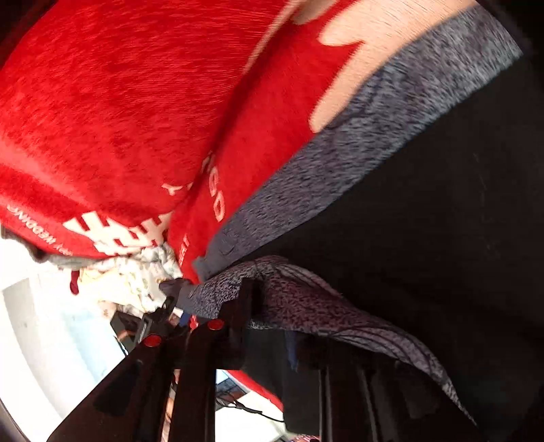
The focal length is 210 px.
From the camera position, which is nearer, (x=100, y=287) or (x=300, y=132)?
(x=300, y=132)

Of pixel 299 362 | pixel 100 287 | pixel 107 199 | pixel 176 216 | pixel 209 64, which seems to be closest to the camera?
pixel 299 362

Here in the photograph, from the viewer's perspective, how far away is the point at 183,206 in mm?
365

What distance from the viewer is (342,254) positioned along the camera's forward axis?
0.11 m

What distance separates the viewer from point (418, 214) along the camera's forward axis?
6.8cm

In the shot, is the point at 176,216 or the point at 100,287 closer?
the point at 176,216

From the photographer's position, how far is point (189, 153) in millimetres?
175

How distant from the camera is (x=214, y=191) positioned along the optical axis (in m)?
0.25

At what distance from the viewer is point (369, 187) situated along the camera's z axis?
88mm

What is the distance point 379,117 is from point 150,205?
334mm

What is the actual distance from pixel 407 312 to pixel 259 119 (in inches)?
6.17

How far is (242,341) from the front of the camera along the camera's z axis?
7.5 centimetres

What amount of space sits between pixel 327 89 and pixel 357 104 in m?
0.02

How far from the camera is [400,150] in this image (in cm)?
7.0

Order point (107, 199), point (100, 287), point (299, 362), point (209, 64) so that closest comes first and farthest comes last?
point (299, 362)
point (209, 64)
point (107, 199)
point (100, 287)

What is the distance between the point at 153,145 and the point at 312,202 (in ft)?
0.45

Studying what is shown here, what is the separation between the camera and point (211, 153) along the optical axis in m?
0.23

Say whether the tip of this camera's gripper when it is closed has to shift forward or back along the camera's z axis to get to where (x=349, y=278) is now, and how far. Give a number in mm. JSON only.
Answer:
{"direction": "back", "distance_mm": 25}

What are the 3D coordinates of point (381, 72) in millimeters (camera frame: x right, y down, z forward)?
(52, -71, 62)

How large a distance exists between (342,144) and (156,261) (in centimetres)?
60.2

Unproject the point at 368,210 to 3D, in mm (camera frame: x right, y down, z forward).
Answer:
(48, -10, 90)

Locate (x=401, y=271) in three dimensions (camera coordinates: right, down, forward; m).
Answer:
(0.061, 0.018, 0.079)

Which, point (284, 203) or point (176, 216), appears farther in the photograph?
point (176, 216)

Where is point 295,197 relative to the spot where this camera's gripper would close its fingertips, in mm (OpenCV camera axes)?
(17, -58, 1)

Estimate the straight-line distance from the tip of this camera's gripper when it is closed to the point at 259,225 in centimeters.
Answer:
5.7

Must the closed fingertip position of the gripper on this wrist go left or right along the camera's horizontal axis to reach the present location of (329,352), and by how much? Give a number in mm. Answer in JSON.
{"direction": "right", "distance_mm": 22}

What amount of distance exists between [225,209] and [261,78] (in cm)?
14.4
